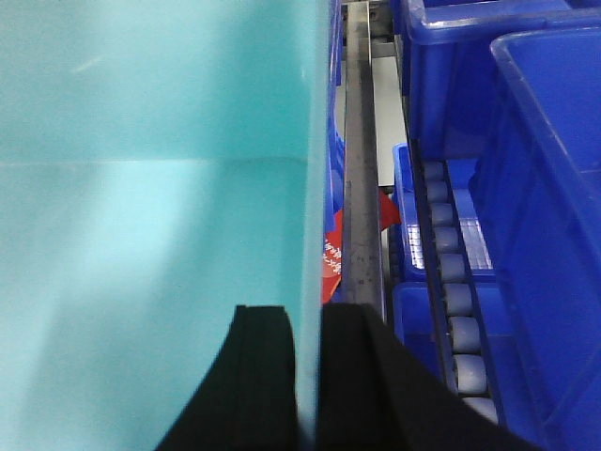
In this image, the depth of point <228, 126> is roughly 22 centimetres.
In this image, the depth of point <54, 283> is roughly 23 centimetres.
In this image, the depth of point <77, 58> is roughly 24 centimetres.
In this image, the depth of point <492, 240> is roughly 45 centimetres.
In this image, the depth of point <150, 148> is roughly 24 centimetres.
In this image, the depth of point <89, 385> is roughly 18 centimetres.
